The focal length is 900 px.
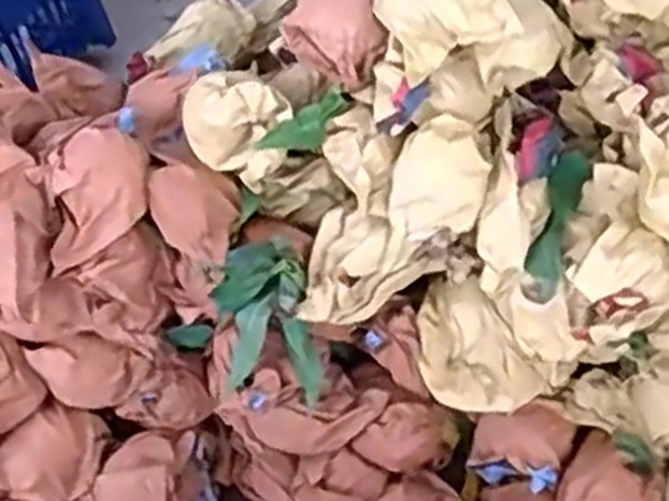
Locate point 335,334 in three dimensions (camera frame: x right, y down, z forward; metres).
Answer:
(0.001, 0.067, 0.716)

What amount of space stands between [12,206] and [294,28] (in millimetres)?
247

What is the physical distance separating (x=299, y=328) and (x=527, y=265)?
0.571ft

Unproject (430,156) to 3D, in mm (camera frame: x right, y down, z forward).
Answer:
(68, -67, 639)

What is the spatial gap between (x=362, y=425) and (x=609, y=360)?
19.9cm

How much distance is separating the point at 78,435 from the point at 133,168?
23.3 centimetres

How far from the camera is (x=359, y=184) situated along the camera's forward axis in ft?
2.18

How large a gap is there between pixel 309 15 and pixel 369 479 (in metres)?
0.37

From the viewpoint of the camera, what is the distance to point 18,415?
731 millimetres

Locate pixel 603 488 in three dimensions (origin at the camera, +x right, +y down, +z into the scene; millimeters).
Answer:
(199, 176, 657)

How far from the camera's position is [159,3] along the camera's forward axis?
1.45 metres

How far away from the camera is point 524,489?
716mm

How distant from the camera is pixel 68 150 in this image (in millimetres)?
700

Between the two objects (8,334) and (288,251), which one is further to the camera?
(8,334)

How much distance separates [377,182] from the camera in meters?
0.66

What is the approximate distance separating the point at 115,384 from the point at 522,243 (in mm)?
354

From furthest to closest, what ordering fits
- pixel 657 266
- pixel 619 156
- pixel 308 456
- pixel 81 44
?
pixel 81 44 > pixel 308 456 > pixel 619 156 > pixel 657 266

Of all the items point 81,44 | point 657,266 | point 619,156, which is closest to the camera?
point 657,266

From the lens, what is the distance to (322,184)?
0.71 metres

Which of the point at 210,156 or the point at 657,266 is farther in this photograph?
the point at 210,156

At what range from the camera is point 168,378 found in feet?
2.53

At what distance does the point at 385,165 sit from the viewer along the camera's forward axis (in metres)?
0.66
